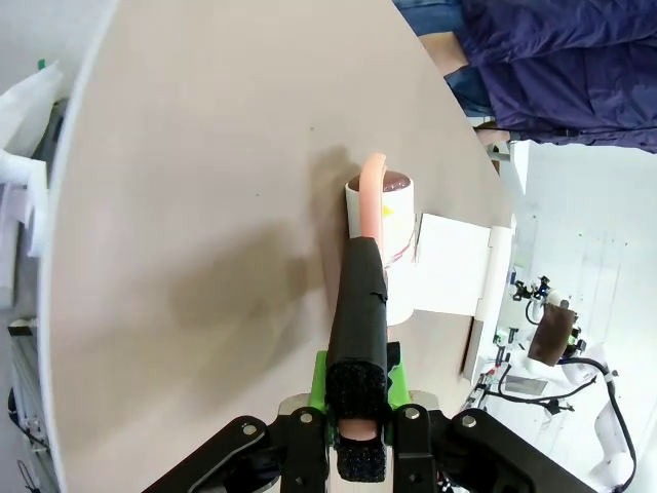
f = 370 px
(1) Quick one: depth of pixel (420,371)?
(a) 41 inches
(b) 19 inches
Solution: (b) 19 inches
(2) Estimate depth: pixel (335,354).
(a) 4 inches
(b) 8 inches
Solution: (a) 4 inches
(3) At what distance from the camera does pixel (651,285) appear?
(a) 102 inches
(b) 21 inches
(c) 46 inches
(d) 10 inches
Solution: (a) 102 inches
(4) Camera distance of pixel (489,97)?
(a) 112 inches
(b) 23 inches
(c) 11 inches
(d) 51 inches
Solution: (b) 23 inches
